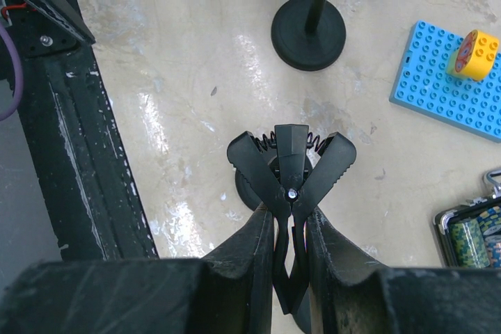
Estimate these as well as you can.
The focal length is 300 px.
### If the photo were rotated a quarter turn clockwise, would the blue baseplate end up nearer the bottom or top?
Bottom

### Trimming one side off the image so that the blue baseplate is cut out, which side goes, the left or right?
Right

